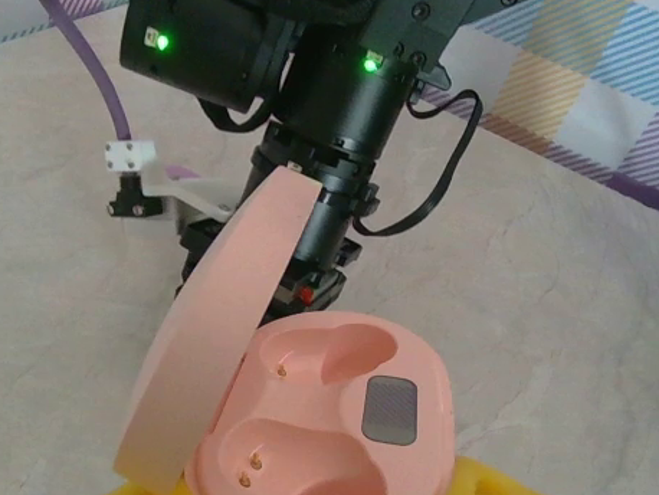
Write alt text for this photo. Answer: An open, empty pink earbud case in front of a black robot arm with green lights.
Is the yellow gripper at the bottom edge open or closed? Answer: Open, with its fingers apart
Can you tell how far the grey rounded square located at (393, 407) is from the camera? A rough figure will do. Answer: 9 centimeters
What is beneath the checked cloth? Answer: A pale, marbled surface
